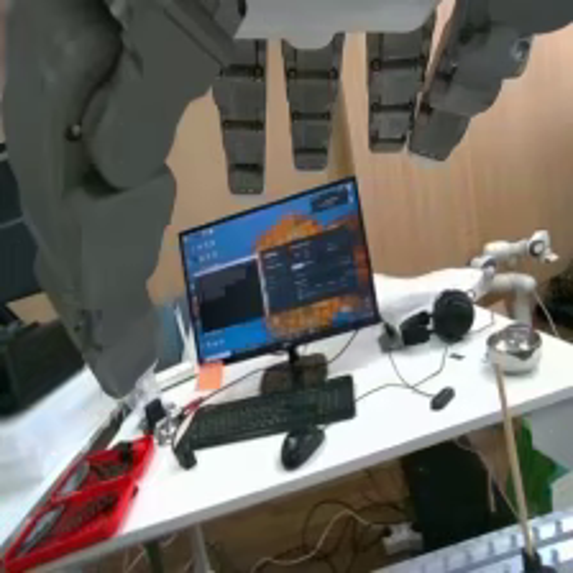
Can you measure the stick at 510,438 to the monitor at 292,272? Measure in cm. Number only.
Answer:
76.0
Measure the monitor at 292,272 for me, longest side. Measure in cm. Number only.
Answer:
53.9
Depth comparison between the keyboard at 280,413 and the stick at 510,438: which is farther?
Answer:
keyboard
